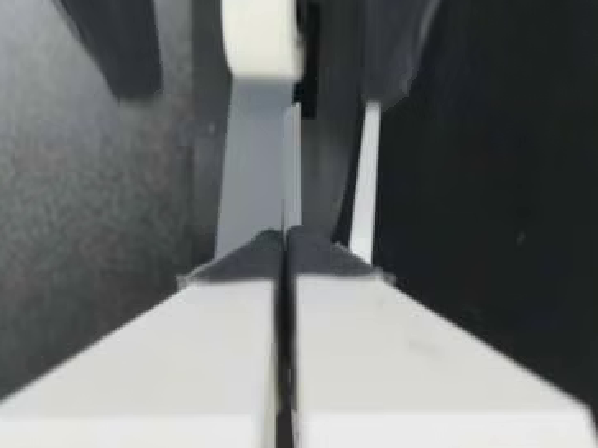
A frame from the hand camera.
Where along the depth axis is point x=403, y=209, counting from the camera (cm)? approx. 36.3 cm
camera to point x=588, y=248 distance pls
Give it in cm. approx. 35.6 cm
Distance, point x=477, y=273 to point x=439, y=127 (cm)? approx. 5.2 cm
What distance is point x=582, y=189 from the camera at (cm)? approx. 35.2 cm
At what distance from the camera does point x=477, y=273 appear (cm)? approx. 36.3 cm
